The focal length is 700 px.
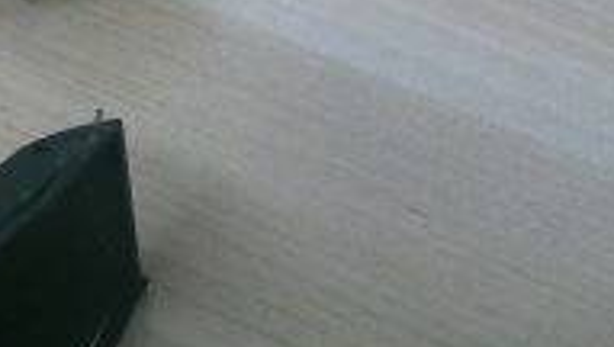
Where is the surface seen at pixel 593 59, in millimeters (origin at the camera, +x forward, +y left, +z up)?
(108, -46, 18)

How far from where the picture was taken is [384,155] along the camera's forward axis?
0.106 metres

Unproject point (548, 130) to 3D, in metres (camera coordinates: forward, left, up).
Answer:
(0.104, -0.037, 0.007)

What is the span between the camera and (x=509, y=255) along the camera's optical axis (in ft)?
0.320

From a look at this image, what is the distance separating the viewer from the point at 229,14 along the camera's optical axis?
0.388ft

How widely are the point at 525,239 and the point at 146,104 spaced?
6.2 centimetres

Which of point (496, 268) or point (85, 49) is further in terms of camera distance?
point (85, 49)

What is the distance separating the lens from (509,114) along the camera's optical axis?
106 millimetres

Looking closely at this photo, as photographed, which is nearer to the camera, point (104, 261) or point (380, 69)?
point (104, 261)

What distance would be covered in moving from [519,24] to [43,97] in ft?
0.256

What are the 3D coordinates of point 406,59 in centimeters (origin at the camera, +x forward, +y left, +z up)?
(11.1, -1.6, 1.9)

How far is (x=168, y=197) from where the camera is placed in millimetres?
107

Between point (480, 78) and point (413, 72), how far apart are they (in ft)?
0.036

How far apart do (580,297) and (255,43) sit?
64 millimetres

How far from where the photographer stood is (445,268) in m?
0.098

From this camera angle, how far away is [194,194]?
4.20 inches

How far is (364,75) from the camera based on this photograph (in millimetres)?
111

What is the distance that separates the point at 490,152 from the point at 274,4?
44mm

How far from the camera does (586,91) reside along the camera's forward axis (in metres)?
0.106

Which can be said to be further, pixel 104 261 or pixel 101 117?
pixel 101 117

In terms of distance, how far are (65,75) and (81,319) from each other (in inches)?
2.14
